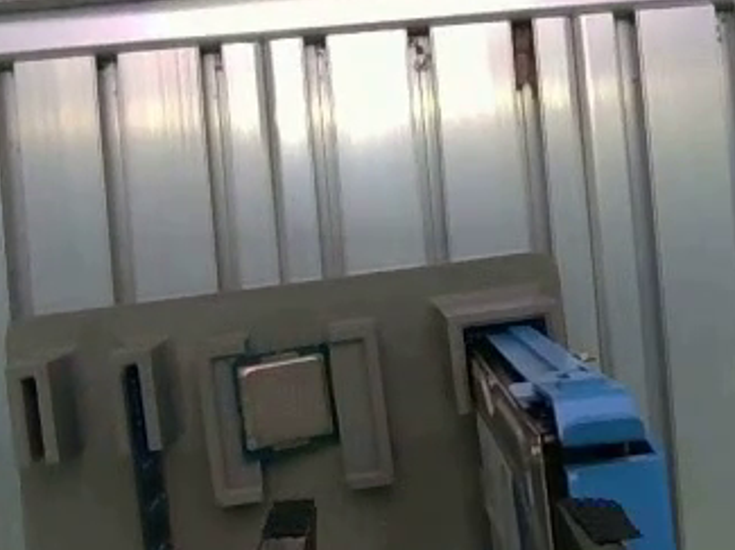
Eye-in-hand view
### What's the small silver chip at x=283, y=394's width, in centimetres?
Around 3.2 centimetres

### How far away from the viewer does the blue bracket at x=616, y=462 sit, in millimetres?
Around 183 millimetres

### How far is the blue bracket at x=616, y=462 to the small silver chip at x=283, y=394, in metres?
Around 0.163 metres

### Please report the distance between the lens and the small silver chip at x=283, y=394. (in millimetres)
Around 322 millimetres

